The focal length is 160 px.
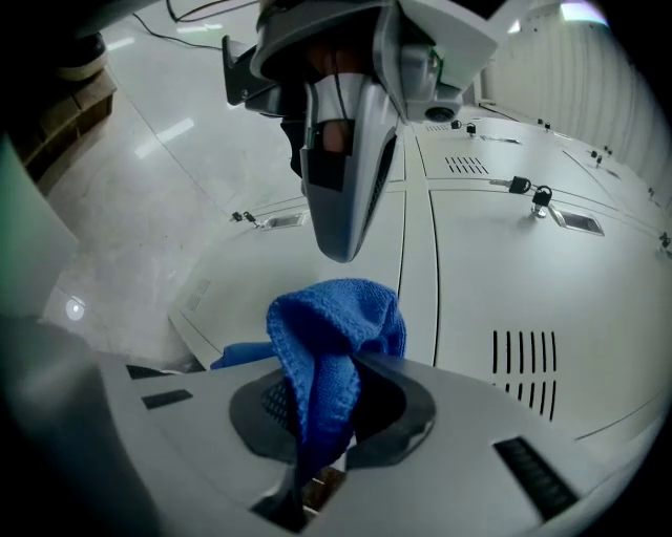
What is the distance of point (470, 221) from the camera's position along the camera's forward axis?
0.435 feet

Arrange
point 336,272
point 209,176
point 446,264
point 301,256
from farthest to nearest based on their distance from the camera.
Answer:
point 209,176 > point 301,256 > point 336,272 > point 446,264

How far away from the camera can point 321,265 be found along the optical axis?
0.171 m

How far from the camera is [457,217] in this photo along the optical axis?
0.142 metres

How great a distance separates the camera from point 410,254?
0.458 feet

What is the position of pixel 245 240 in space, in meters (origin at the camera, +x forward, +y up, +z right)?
(0.287, 0.052, -0.181)

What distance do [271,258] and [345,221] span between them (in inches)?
6.61

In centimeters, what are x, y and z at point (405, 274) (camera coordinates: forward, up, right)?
(13.0, -0.6, 5.9)

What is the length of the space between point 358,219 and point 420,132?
0.482 metres

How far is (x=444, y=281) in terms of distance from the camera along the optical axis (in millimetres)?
114

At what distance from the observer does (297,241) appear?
0.700 feet

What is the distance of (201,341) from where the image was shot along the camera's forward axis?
6.90 inches

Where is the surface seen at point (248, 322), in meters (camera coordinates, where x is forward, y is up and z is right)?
(0.163, -0.064, -0.101)

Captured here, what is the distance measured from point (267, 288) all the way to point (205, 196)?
0.409 meters

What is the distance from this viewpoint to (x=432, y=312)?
4.14 inches

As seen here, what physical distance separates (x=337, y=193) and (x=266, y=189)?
0.477 metres

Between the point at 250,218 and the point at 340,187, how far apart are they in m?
0.291

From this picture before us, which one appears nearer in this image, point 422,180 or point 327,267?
point 327,267

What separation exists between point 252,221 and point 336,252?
271mm

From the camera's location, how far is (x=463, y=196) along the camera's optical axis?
154mm

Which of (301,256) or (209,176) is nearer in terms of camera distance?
(301,256)

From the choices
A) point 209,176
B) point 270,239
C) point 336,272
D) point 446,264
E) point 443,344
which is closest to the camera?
point 443,344

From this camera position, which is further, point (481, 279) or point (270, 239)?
point (270, 239)
